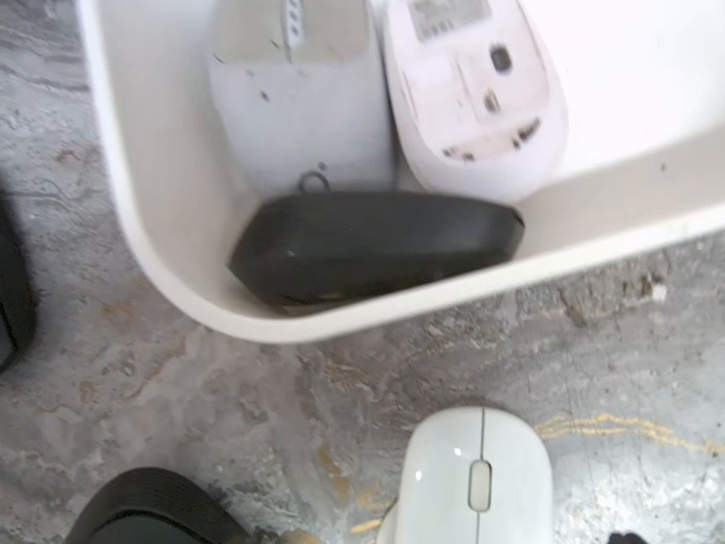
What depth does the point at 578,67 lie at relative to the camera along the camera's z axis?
17.1 cm

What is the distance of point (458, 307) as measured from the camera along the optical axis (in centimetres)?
17.0

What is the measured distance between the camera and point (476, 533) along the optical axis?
0.436ft

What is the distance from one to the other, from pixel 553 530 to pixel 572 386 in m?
0.051

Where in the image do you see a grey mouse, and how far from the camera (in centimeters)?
[292, 59], 15.5 centimeters

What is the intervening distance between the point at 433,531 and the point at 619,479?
79 mm

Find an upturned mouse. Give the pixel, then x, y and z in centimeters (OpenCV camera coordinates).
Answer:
[473,79], at (3.9, -6.2, 14.7)

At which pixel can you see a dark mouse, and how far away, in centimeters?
(376, 242), 12.1 centimeters

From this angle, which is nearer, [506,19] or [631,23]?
[506,19]

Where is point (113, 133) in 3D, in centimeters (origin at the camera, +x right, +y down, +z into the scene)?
(-6.8, -3.5, 13.6)

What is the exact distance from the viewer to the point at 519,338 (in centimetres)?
16.3

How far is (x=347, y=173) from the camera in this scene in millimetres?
160

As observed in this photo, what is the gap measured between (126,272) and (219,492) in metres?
0.098

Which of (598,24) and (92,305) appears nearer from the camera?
(598,24)

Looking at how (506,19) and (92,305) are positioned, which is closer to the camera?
(506,19)

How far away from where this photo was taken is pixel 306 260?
0.123 m

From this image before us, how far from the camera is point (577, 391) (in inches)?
6.08

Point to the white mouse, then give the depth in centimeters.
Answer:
(469, 539), 13.3 centimeters

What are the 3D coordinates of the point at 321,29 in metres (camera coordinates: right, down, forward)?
(-0.012, -0.078, 0.159)

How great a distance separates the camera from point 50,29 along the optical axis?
0.759 feet
